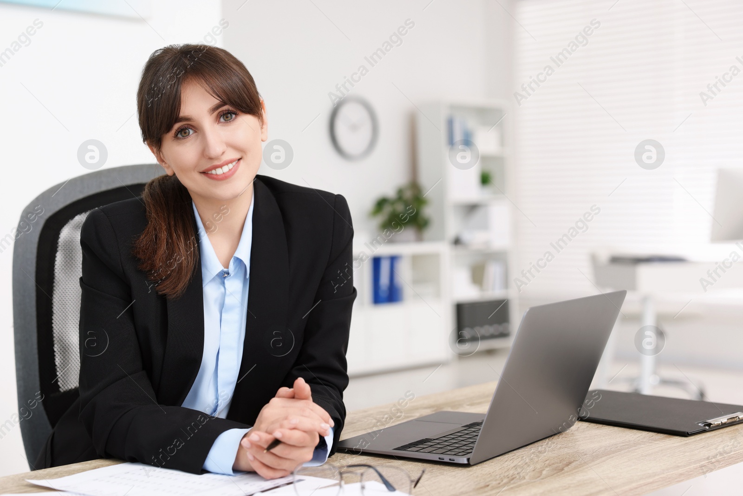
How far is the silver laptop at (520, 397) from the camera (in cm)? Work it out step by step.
Edge pixels: (392, 456), (626, 292)
Actual size ≈ 39.4 cm
Size in pixels = √((626 − 392)² + (456 − 292)²) = 286 px
Focal length ≈ 1640 px
Distance from the camera = focal length × actual size / size in pixels = 1640 × 39.4 / 286 = 225.9 cm
